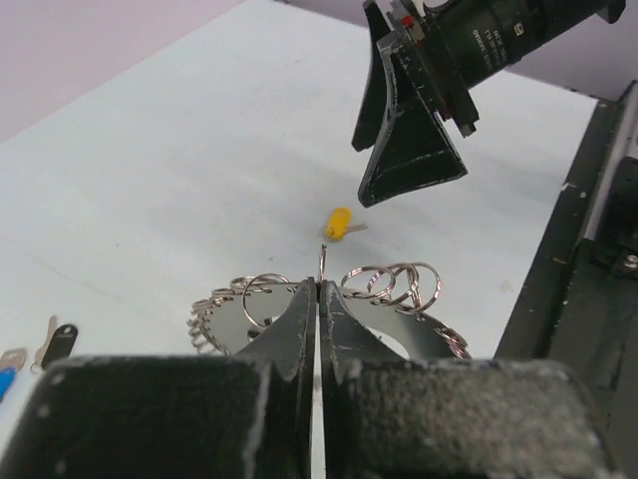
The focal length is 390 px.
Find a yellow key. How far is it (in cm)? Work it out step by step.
Position in the image: (337, 229)
Endpoints: (335, 208), (347, 233)
Apparent size = √((347 − 335)² + (233 − 208)²) = 28 px
Actual size ≈ 3.4 cm
Depth = focal length × actual size / apparent size = 390 × 3.4 / 28 = 47.4 cm
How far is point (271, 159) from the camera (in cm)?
53.6
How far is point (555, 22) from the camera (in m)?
0.234
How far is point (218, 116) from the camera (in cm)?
59.1
